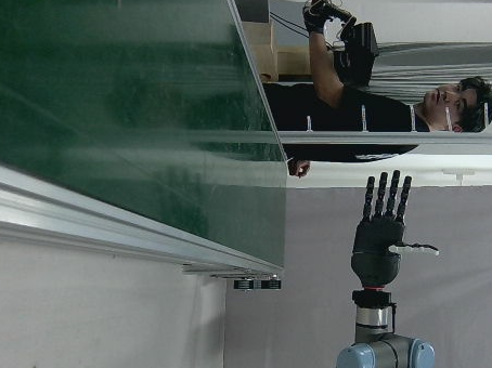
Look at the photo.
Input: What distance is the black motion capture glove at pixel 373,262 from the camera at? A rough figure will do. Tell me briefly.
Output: It's roughly 113 cm from the lens.
